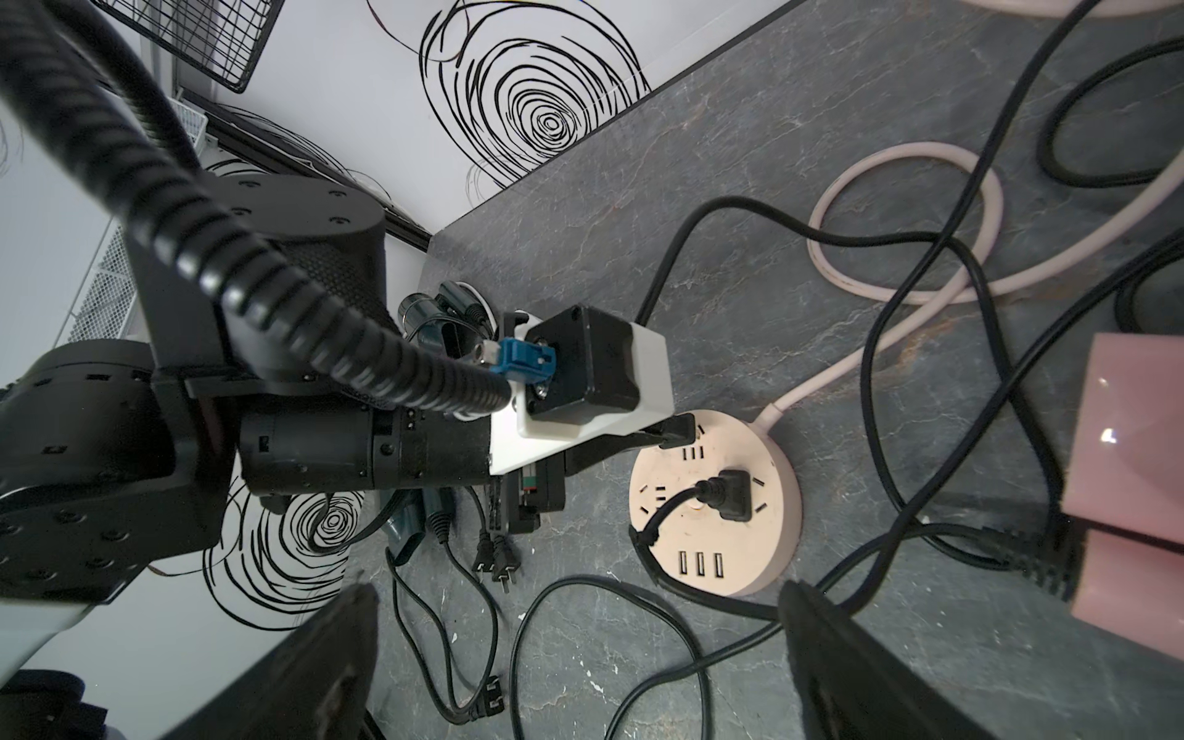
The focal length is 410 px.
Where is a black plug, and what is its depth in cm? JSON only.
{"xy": [507, 561], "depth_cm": 40.2}
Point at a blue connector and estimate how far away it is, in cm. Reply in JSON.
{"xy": [524, 361], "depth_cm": 12.5}
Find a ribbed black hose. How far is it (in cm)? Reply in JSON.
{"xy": [133, 178], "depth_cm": 5.1}
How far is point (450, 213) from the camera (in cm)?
81.6
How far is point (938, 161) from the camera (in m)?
0.247
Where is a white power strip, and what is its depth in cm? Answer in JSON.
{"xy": [725, 556], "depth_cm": 24.6}
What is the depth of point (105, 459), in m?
0.133
